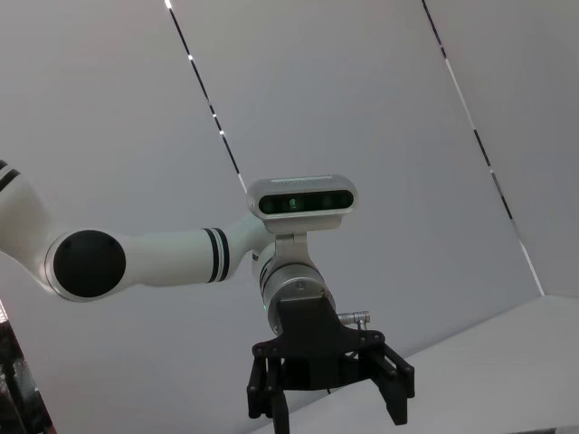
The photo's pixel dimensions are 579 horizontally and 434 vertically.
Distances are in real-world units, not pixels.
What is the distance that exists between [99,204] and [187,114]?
7.79 inches

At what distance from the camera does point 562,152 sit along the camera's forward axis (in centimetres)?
76.3

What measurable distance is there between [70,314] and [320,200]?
56.4cm

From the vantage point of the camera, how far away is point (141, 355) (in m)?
0.87

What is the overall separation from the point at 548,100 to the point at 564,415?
41.3cm

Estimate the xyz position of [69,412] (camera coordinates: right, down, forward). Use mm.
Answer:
(-351, 301, 857)

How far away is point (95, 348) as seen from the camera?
0.86 m

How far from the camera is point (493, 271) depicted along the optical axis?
939 millimetres

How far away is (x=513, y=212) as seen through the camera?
0.92m

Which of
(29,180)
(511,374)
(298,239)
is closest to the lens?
(298,239)

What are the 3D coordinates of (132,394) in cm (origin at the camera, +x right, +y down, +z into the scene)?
(-25.6, 27.8, 86.9)

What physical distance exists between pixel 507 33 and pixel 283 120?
356 mm

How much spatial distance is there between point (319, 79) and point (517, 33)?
30.4cm

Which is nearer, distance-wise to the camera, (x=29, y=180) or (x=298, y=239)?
(x=298, y=239)

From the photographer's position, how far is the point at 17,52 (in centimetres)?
84.6

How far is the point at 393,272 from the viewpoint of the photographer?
3.042 ft

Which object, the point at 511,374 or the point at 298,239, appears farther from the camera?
the point at 511,374

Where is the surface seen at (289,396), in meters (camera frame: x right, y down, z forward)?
(-0.009, 0.292, 0.901)

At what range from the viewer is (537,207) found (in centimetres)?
85.8

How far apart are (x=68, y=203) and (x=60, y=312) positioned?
16.9 centimetres

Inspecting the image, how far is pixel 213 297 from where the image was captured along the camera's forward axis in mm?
890

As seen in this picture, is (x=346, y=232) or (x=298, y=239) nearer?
(x=298, y=239)

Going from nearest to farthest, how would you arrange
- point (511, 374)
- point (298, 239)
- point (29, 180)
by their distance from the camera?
1. point (298, 239)
2. point (511, 374)
3. point (29, 180)
